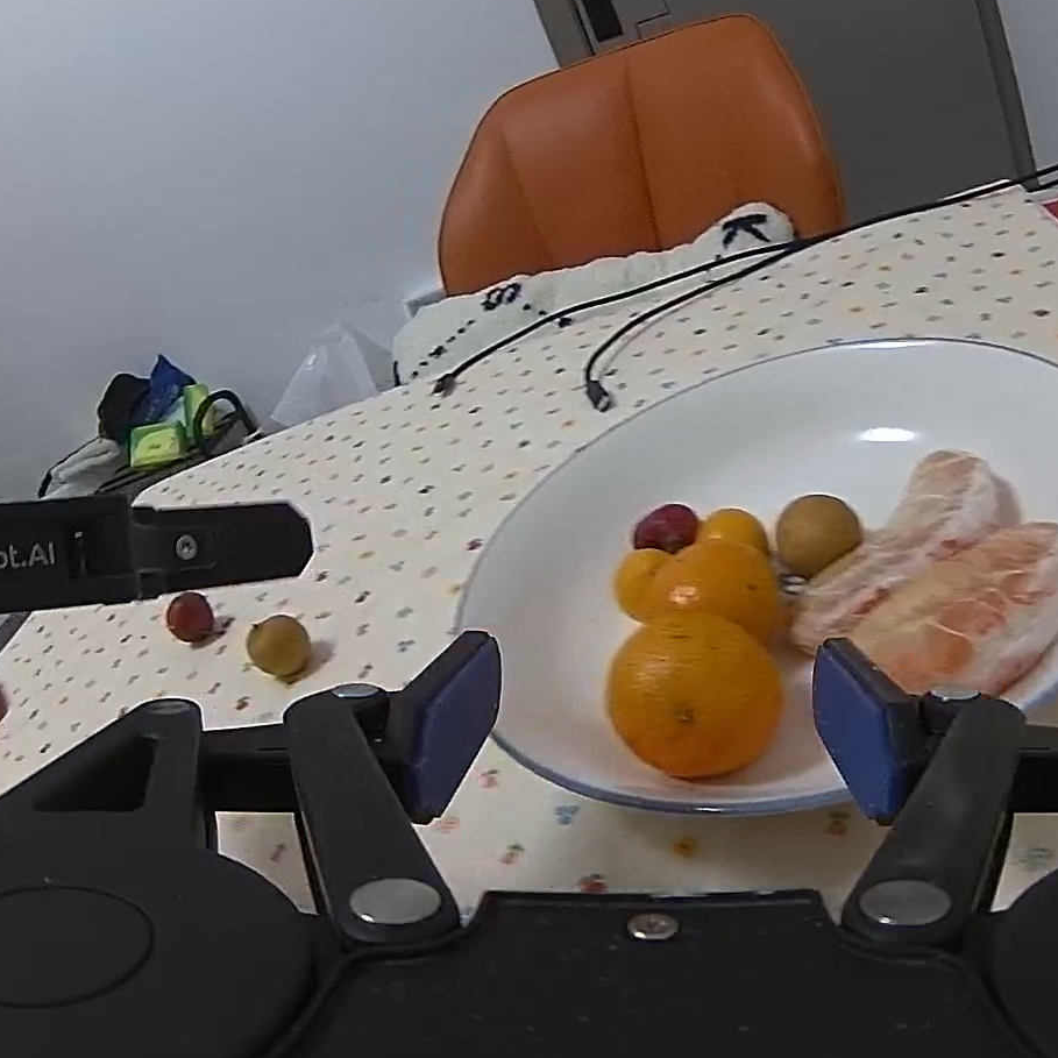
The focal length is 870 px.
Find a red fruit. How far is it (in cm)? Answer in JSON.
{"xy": [191, 618], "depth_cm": 37.9}
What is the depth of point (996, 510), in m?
0.249
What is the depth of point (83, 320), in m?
1.871
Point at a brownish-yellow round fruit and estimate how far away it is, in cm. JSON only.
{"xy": [817, 529], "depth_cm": 26.1}
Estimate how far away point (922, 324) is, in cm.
41.3
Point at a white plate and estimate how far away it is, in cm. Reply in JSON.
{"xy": [844, 418], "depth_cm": 31.9}
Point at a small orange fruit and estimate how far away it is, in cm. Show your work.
Pixel: (695, 696)
Edges: (615, 656), (772, 735)
Span in pixels = √((772 - 615)² + (735 - 656)²) = 176 px
True span ≈ 4.3 cm
Distance = focal length · true span / span in pixels = 870 · 4.3 / 176 = 21.3 cm
